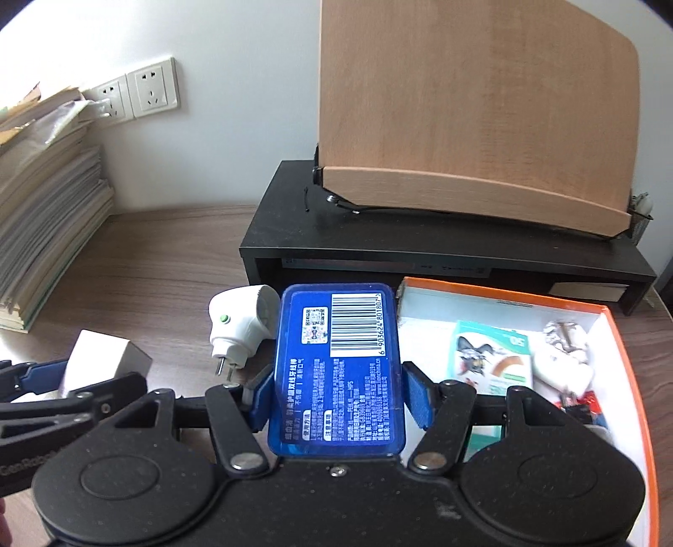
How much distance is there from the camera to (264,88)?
0.340m

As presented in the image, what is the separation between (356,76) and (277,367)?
10.03 inches

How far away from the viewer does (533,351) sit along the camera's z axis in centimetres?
26.1

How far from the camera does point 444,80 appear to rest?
22.8 cm

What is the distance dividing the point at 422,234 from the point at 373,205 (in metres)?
0.053

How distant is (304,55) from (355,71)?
14.0 centimetres

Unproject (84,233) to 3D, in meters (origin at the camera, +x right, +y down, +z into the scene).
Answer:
(-0.426, -0.103, 0.388)

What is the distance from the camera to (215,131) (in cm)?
38.3

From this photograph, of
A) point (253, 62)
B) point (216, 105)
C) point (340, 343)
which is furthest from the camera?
point (216, 105)

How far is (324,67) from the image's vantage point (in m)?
0.229

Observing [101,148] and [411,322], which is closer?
[411,322]

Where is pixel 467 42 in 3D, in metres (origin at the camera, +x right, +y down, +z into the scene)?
(0.121, -0.237, 0.204)

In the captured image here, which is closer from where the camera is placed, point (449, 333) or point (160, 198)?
point (449, 333)

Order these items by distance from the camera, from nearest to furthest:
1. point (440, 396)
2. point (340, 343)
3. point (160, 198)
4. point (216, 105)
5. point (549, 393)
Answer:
point (440, 396) → point (340, 343) → point (549, 393) → point (216, 105) → point (160, 198)

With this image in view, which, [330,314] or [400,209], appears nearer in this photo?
[330,314]

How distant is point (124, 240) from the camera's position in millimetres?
405

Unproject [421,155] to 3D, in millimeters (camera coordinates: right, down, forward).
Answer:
(78, -132, 269)

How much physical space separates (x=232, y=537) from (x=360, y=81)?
1.010 feet

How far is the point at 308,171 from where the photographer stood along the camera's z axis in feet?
1.181

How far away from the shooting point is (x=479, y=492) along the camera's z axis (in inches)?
1.73

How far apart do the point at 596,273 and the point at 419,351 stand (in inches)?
8.59

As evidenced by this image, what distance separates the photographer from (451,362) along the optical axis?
0.234m

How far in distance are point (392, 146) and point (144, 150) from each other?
15.68 inches
